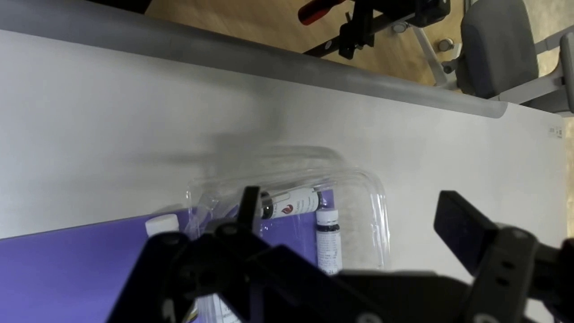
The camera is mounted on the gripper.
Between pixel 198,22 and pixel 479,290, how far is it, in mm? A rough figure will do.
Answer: 1082
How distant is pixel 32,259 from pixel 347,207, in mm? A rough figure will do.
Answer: 275
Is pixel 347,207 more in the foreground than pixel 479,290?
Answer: no
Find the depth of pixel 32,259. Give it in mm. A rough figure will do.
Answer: 204
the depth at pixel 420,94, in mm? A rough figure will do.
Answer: 454
